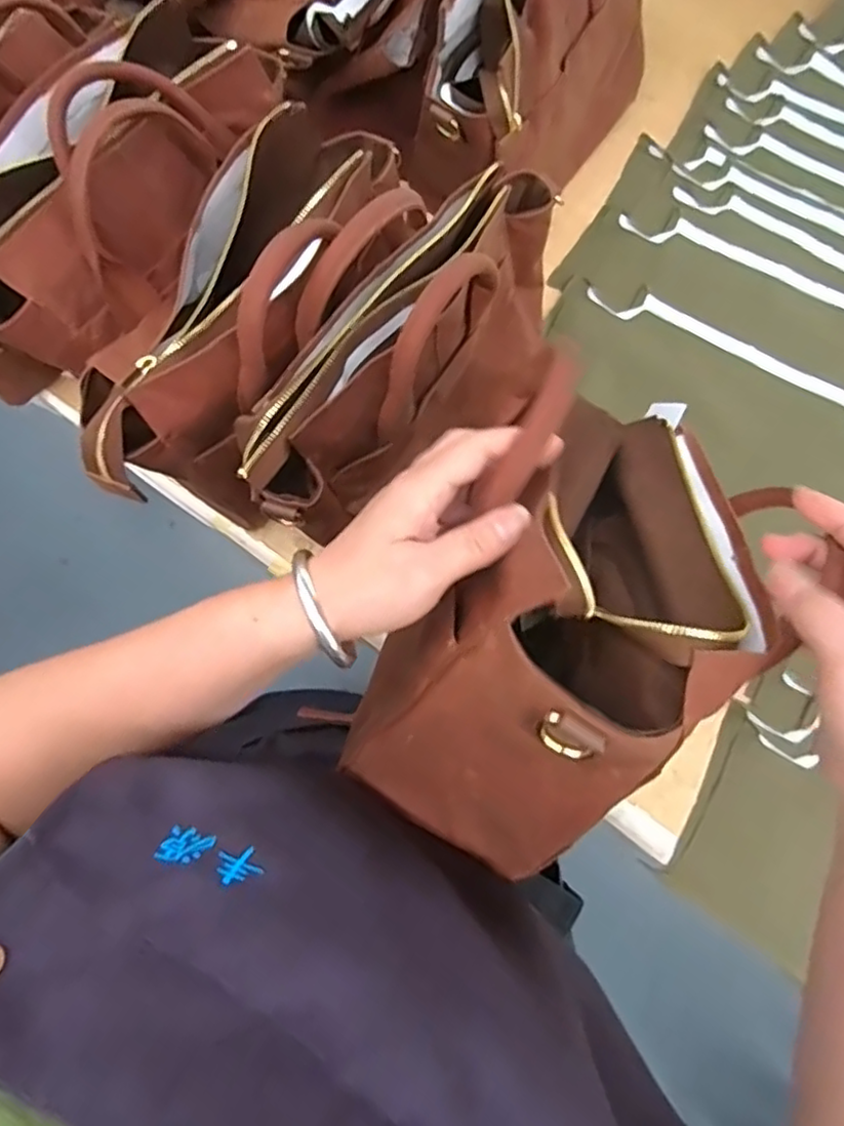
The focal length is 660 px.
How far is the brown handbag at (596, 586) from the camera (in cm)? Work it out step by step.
Edges: (695, 441), (456, 849)
Actual size ~ 25.1 cm
Size in the image = sqrt((695 - 456)**2 + (849 - 441)**2) = 473 px
Distance = focal length * actual size / size in the image = 660 * 25.1 / 473 = 35.0 cm
